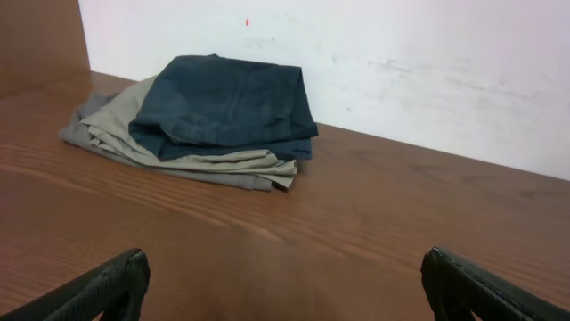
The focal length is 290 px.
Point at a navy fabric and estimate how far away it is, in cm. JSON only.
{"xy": [224, 106], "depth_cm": 42.7}
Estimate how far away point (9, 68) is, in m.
0.49
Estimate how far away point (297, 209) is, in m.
0.37
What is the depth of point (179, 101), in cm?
40.8
